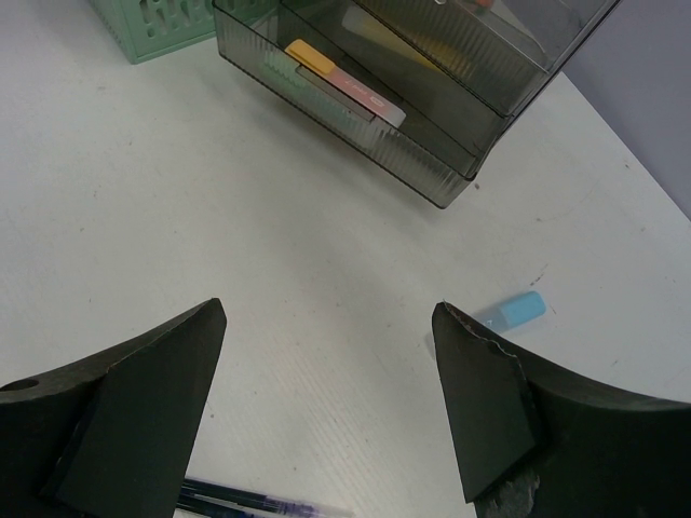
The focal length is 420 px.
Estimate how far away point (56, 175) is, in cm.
35.3
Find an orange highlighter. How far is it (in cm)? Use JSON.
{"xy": [365, 92], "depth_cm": 35.8}
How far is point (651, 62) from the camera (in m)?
0.448
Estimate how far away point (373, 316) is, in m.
0.364
